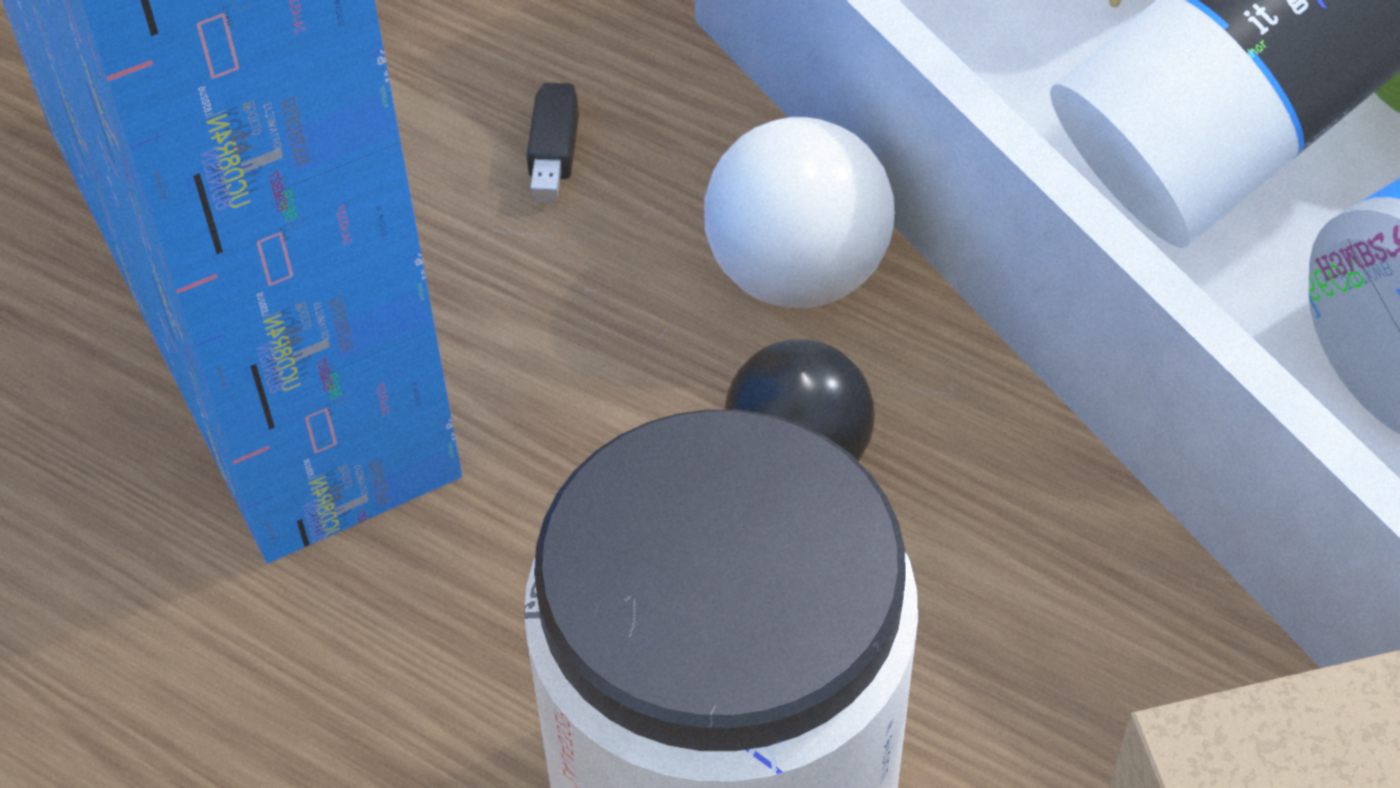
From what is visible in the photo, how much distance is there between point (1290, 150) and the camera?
643 millimetres

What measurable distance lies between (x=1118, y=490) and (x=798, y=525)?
0.596ft

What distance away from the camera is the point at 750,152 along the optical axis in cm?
66.7

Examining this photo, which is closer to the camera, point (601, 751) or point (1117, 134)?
point (601, 751)

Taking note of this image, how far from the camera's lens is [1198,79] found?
62.7 centimetres

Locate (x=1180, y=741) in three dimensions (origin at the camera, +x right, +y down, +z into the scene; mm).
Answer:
(110, 80, 525)

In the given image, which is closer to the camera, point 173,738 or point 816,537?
point 816,537

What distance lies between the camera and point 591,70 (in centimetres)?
75.9

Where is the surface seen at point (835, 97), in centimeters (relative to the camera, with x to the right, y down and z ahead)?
(4.2, -9.2, 70.9)

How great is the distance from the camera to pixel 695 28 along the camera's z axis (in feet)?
2.52

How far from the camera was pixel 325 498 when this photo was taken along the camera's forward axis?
0.64 m

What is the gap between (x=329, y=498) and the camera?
64.0cm

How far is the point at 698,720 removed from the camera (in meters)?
0.48

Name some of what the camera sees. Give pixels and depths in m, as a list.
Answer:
- ball (799, 212): 0.657 m
- plug (552, 139): 0.726 m

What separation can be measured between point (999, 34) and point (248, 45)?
0.33m

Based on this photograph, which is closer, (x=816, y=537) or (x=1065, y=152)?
(x=816, y=537)

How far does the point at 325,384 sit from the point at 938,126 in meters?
0.19

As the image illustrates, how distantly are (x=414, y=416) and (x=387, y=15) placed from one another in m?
0.20
